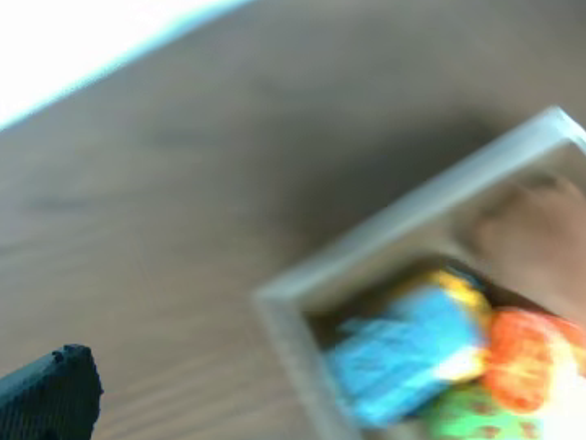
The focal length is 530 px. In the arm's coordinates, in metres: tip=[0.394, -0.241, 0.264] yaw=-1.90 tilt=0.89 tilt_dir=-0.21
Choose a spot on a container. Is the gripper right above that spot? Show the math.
Container: at (409, 233)
Going straight down, the gripper lands at: (391, 410)
Offset right in the picture ≈ 0.013 m
Offset up in the picture ≈ 0.100 m
Picture right, in the arm's axes = (cos(yaw), sin(yaw)) = (cos(-1.90), sin(-1.90)) = (-0.323, -0.946)
Picture up, in the arm's axes = (-sin(yaw), cos(yaw)) = (0.946, -0.323)
Move = offset right × picture right + offset up × picture up = 0.013 × (-0.323, -0.946) + 0.100 × (0.946, -0.323) = (0.090, -0.045) m
Target = tip + move = (0.394, -0.241) + (0.090, -0.045) = (0.484, -0.286) m
Distance to move = √(0.090² + (-0.045)²) = 0.101 m
Lined up (within 0.02 m)? 0.101 ≥ 0.02, so no
